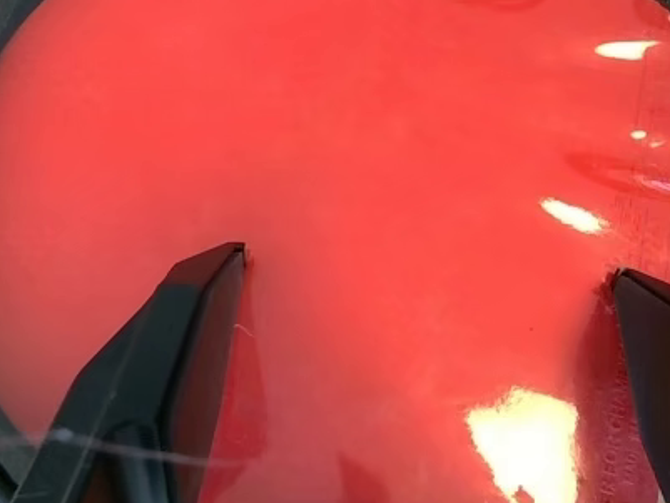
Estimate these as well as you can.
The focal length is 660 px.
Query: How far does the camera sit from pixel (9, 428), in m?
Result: ~0.124 m
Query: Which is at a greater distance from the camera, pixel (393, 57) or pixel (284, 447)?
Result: Pixel (393, 57)
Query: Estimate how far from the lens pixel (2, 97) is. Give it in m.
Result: ~0.145 m
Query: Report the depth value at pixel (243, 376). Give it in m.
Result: ~0.125 m
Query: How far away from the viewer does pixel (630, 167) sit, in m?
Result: ~0.136 m
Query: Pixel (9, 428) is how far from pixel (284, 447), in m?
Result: ~0.051 m
